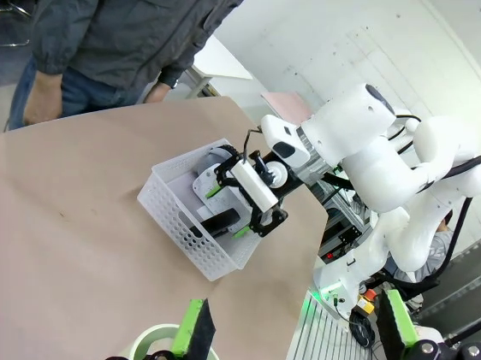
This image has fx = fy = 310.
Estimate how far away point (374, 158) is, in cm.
46.8
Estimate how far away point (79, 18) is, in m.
0.37
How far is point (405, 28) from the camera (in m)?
2.54
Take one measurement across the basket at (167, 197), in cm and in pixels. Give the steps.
Real size ≈ 21.8 cm
Opposite edges: (177, 156), (224, 275)
Size in the image = √((224 - 177)² + (275 - 156)²) = 128 px
